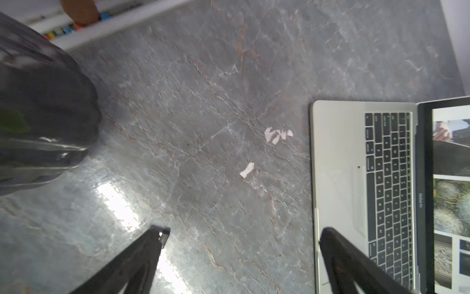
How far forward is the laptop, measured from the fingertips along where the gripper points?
approximately 5.0 inches

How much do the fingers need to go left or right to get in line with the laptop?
right 9.9 inches

